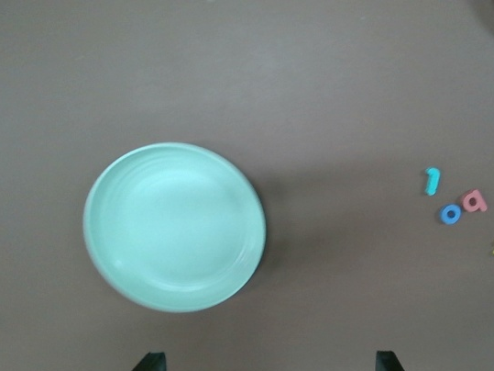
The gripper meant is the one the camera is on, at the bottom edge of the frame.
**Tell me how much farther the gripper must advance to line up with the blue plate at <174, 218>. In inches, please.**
10

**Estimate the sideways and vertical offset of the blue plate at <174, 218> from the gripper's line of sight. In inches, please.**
left 5 and up 2

